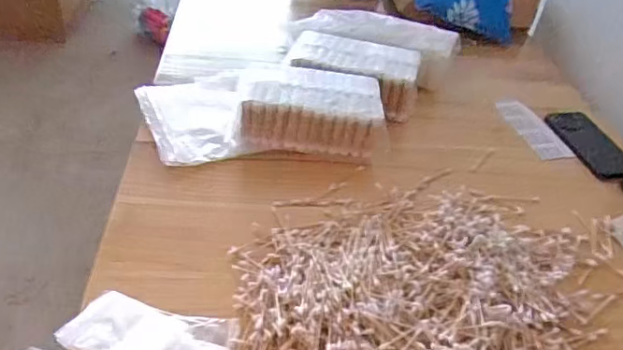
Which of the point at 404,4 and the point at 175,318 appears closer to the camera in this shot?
the point at 175,318

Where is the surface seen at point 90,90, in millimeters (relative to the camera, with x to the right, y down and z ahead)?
(-731, -280, 1770)

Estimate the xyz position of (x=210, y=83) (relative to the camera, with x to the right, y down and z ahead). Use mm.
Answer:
(-161, -145, 848)

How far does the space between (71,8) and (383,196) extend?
5.988ft

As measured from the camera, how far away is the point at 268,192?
677 mm

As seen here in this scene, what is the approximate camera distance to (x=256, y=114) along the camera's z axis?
70.1cm

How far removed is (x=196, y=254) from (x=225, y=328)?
106 mm

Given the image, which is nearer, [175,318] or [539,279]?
[175,318]

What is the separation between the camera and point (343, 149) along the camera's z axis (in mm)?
732

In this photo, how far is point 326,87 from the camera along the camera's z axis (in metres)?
0.740

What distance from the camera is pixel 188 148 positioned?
0.705 meters

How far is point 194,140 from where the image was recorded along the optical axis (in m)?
0.722

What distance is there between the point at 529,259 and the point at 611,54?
1.525 ft

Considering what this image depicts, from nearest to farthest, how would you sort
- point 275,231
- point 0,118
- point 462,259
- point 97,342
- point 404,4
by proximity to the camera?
1. point 97,342
2. point 462,259
3. point 275,231
4. point 404,4
5. point 0,118

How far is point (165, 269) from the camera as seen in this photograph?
57.5 centimetres

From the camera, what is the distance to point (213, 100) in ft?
2.670

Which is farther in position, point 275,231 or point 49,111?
point 49,111

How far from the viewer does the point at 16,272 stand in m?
1.166

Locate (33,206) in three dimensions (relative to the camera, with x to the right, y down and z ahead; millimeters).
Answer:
(-681, 77, 1311)

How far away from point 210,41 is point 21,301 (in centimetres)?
68.0

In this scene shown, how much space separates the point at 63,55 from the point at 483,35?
150.1 cm

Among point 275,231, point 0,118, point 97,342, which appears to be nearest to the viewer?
point 97,342

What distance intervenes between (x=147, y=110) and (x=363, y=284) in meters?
0.411
